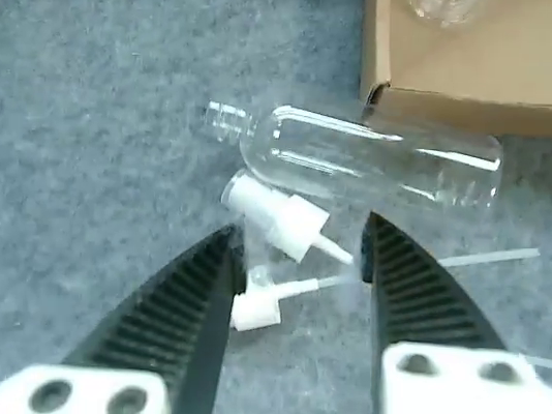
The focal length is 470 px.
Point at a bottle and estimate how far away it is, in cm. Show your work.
Position in the image: (325, 154)
Edge pixels: (202, 122), (497, 185)
Size in pixels = sqrt((497 - 202)**2 + (185 - 122)**2) = 302 px
Real size ~ 13.1 cm
Distance from the camera = focal length * real size / size in pixels = 470 * 13.1 / 302 = 20.4 cm
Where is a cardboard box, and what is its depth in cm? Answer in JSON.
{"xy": [520, 71], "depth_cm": 21.3}
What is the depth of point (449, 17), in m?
0.22
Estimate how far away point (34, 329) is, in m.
0.19
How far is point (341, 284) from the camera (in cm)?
19.1
